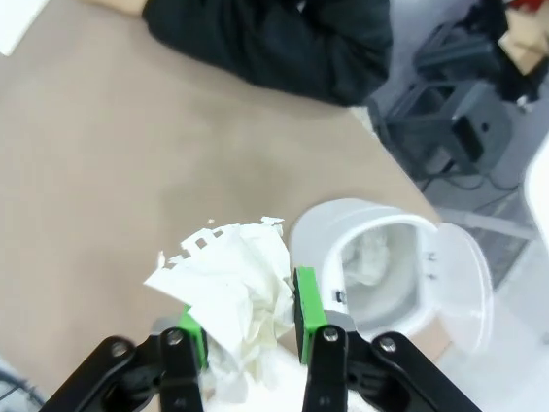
The small white bin @ (382,270) — depth (meters)? Just the number. -> 0.42
which is deeper the spot at pixel (228,120) or the spot at pixel (469,138) -> spot at pixel (469,138)
Give me the range from the camera to the spot at pixel (128,197). Give it in meters. Just the number. -> 0.39
Is the camera more than 0.8 m away from the spot at pixel (404,246)? -> Nope.
In this image, which is closer: the spot at pixel (176,204) or the spot at pixel (538,220)? -> spot at pixel (176,204)
Along the viewing direction, how far away is the spot at pixel (299,34) (meters)? Just the number. -> 0.34
If I drew a straight line from the spot at pixel (469,138) to the small white bin @ (382,270), how long would it be (meters)? Just the number. -> 0.84
